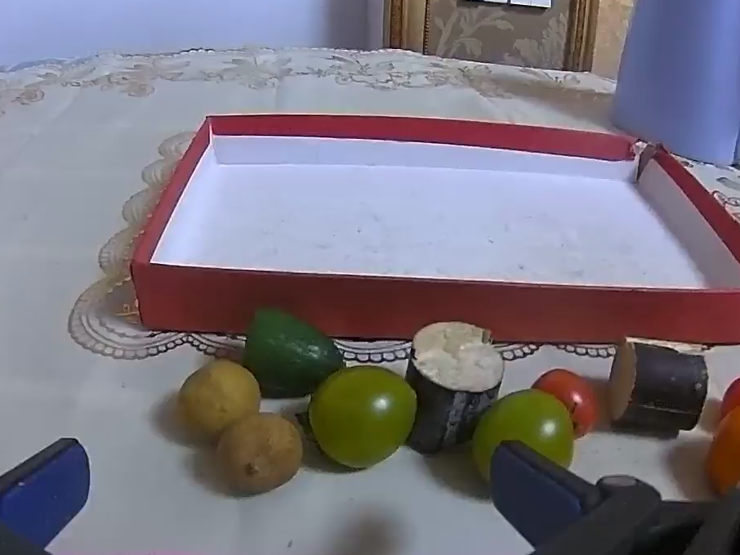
* **farther from viewpoint the blue kettle vs the brown round fruit at pixel (x=259, y=452):** the blue kettle
* **estimated width of the brown round fruit at pixel (x=259, y=452):** 26 millimeters
* **est. distance the avocado at pixel (x=291, y=356) to the tray at pixel (x=377, y=227):** 134 millimeters
* **sensor-to-avocado distance:** 214 millimeters
* **the tray camera depth:** 326 millimeters
